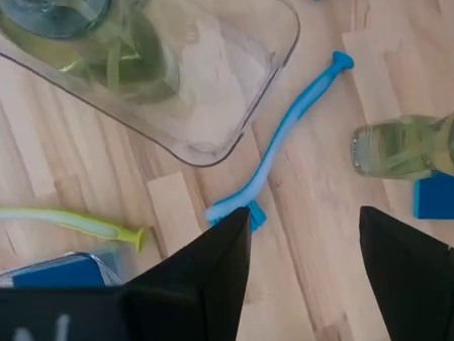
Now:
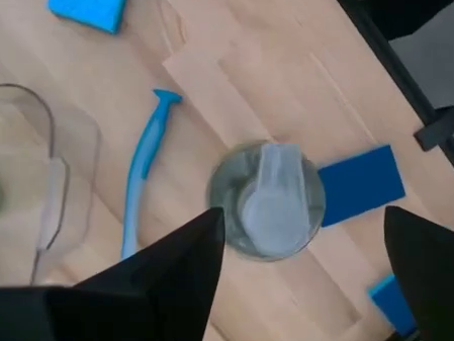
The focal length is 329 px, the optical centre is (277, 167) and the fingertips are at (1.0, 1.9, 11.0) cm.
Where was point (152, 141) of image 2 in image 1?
[318, 91]
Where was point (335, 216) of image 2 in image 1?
[427, 212]
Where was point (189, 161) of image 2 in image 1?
[331, 122]
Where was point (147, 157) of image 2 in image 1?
[307, 103]
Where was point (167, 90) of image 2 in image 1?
[348, 55]
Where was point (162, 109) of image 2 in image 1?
[335, 69]
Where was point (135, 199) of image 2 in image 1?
[285, 135]
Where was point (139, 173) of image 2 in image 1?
[297, 113]
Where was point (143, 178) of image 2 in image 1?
[297, 119]
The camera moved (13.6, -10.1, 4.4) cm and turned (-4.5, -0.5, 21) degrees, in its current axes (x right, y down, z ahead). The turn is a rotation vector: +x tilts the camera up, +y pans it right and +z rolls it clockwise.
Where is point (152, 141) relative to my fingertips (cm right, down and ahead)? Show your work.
Match in image 1: (318, 91)
Lens distortion: small
Without the rotation = (318, 91) rotated by (4.5, 0.5, -21) degrees = (286, 53)
Disparity in x = 286 − 152 = 134 px
Pixels from centre = 286 − 277 = 9 px
Depth = (focal length × move right − pixels from centre × move ahead) ÷ disparity = (329 × 13.6 − 9 × 4.4) ÷ 134 = (4474.4 − 39.6) ÷ 134 = 4434.8 ÷ 134 = 33.1 cm
Right of the camera = (x − centre x) × depth ÷ focal length = (152 − 277) × 33.1 ÷ 329 = -12.6 cm
Down from the camera = (y − centre y) × depth ÷ focal length = (141 − 167) × 33.1 ÷ 329 = -2.6 cm
From the fingertips = (right, down, depth) − fingertips = (-12.6, -2.6, 33.1) − (1.0, 1.9, 11.0) = (-13.6, -4.5, 22.1) cm
Between the fingers? no
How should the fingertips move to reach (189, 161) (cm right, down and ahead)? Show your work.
Match in image 1: (331, 122)
Lens distortion: small
Without the rotation = (331, 122) rotated by (4.5, 0.5, -21) degrees = (310, 79)
Disparity in x = 310 − 189 = 121 px
Pixels from centre = 310 − 277 = 33 px
Depth = (focal length × move right − pixels from centre × move ahead) ÷ disparity = (329 × 13.6 − 33 × 4.4) ÷ 121 = (4474.4 − 145.2) ÷ 121 = 4329.2 ÷ 121 = 35.8 cm
Right of the camera = (x − centre x) × depth ÷ focal length = (189 − 277) × 35.8 ÷ 329 = -9.6 cm
Down from the camera = (y − centre y) × depth ÷ focal length = (161 − 167) × 35.8 ÷ 329 = -0.7 cm
From the fingertips = (right, down, depth) − fingertips = (-9.6, -0.7, 35.8) − (1.0, 1.9, 11.0) = (-10.6, -2.6, 24.8) cm
Between the fingers? no
